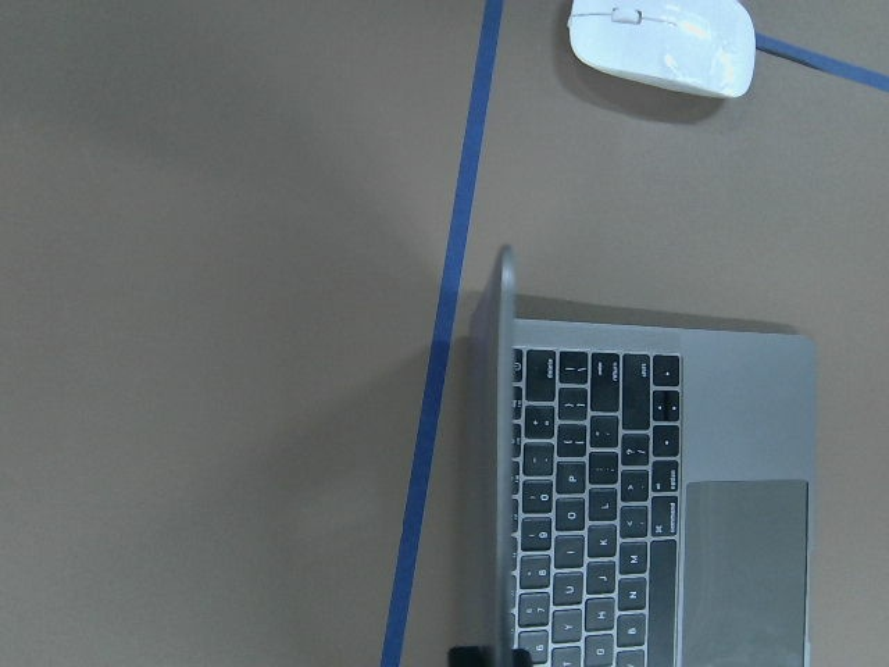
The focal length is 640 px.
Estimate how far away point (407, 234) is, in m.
0.346
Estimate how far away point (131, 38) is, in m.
0.320
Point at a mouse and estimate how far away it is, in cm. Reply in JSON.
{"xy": [692, 47], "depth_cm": 35.6}
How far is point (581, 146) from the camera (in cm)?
36.7
